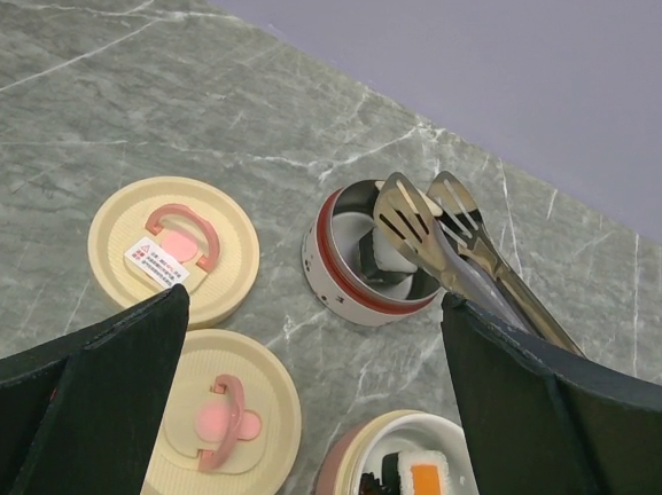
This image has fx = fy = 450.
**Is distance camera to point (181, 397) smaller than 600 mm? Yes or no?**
yes

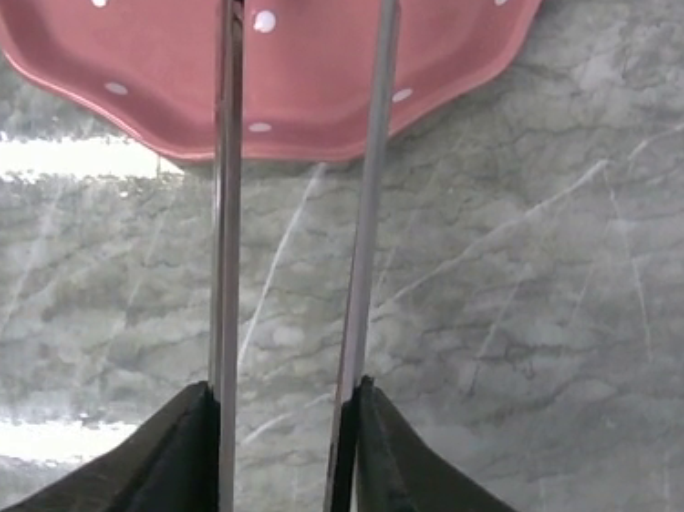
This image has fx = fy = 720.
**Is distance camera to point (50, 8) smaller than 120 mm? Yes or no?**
no

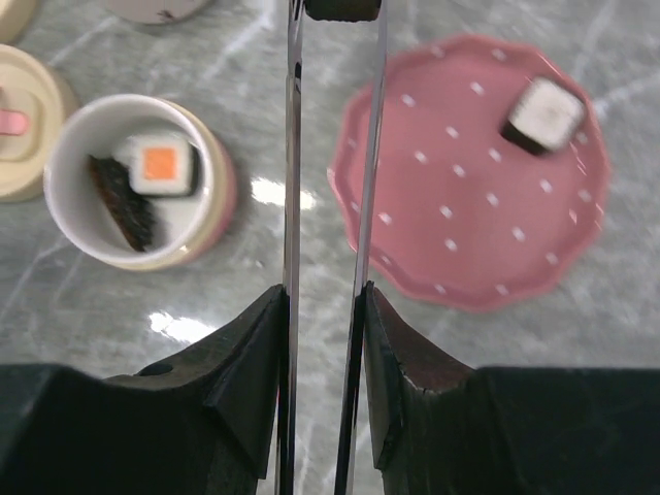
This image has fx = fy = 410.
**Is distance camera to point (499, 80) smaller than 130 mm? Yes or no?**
no

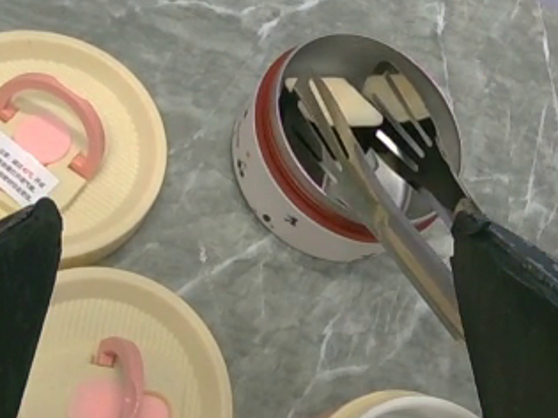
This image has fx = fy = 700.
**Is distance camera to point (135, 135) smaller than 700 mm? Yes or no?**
yes

